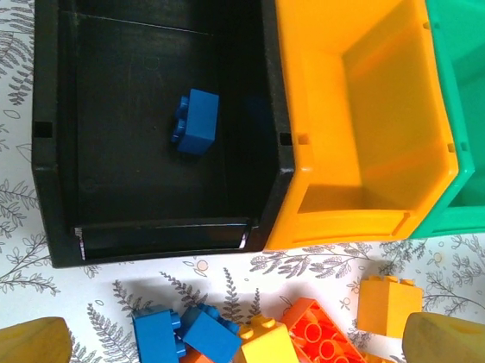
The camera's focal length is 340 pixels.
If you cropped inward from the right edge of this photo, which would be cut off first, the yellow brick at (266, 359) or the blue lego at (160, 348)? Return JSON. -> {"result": "the yellow brick"}
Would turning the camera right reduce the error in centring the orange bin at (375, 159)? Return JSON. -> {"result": "yes"}
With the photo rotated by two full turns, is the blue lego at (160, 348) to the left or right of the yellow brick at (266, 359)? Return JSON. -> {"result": "left"}
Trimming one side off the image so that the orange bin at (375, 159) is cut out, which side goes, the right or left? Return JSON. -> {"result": "right"}
